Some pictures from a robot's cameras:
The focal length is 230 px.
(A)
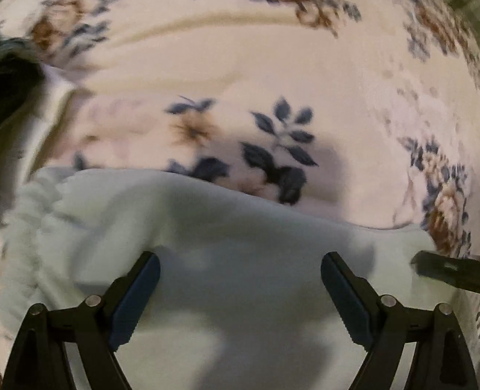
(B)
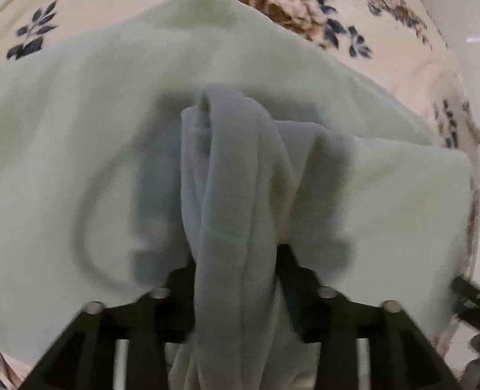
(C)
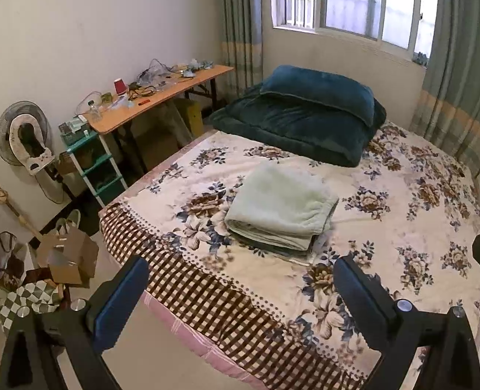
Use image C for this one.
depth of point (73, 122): 1.09 m
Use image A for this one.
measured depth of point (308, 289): 0.14 m
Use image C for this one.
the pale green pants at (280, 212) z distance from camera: 0.64 m
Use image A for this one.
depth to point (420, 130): 0.20 m
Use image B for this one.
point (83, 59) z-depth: 0.12 m
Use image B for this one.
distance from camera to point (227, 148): 0.09 m
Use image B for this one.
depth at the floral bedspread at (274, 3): 0.16 m
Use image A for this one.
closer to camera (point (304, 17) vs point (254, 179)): Point (254, 179)
